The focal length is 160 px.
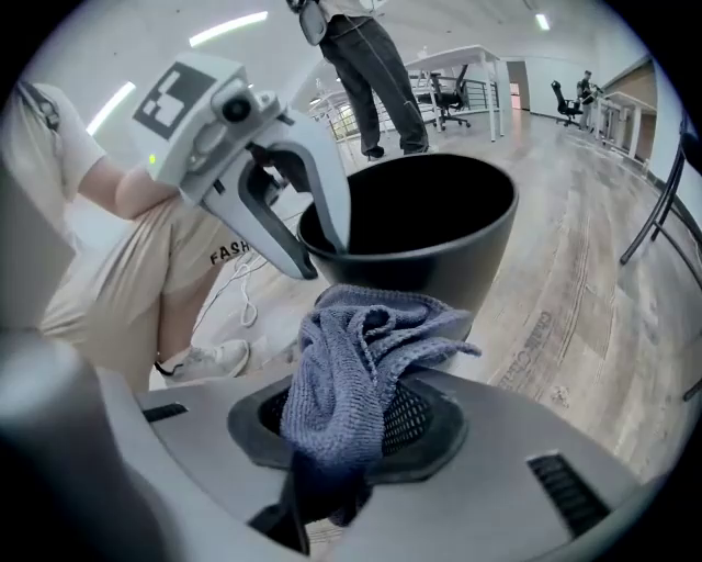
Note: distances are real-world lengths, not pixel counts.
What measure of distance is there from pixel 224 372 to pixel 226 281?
55.4cm

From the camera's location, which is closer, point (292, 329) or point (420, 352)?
point (420, 352)

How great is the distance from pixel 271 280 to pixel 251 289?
10.8 cm

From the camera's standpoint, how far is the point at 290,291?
1.687ft

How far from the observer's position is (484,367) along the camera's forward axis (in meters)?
0.212

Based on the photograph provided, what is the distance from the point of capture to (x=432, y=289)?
102mm

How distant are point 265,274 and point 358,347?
0.658m

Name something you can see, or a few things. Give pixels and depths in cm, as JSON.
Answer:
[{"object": "blue-grey cloth", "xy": [351, 362], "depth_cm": 7.4}]

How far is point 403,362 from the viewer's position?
72mm

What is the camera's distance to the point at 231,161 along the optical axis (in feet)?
0.288

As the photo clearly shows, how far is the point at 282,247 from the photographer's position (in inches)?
4.07

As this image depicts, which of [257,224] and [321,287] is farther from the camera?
[321,287]

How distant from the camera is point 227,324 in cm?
53.8

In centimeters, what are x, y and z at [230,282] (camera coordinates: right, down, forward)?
(-59.5, 2.5, 72.8)

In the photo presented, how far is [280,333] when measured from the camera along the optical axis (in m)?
0.419

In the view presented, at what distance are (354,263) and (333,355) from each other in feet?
0.164

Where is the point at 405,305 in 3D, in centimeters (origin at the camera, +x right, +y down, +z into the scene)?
(3.4, 1.7, 9.7)
